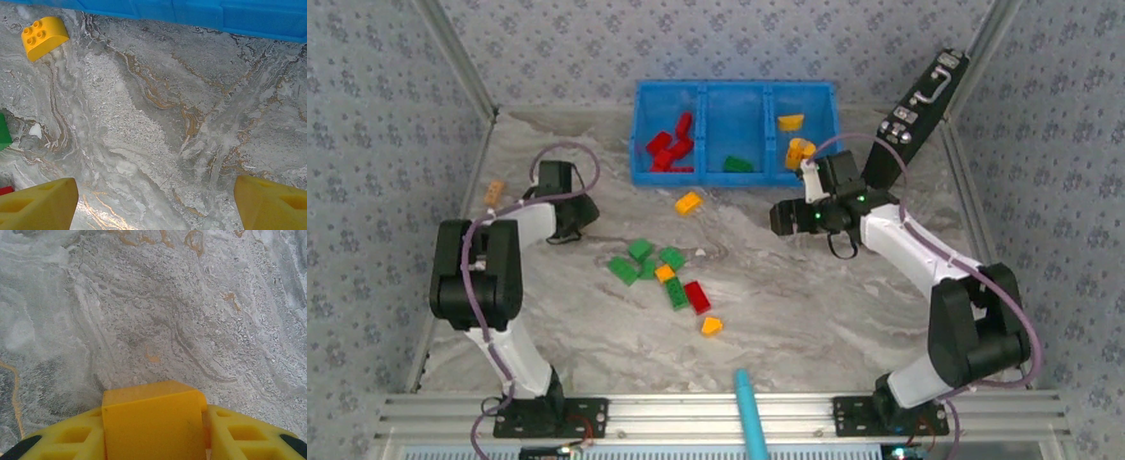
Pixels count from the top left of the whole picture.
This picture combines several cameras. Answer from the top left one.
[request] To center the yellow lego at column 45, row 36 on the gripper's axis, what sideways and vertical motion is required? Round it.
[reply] I'd say 14 cm left and 6 cm up.
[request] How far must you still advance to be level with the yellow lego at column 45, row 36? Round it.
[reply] Around 18 cm to go.
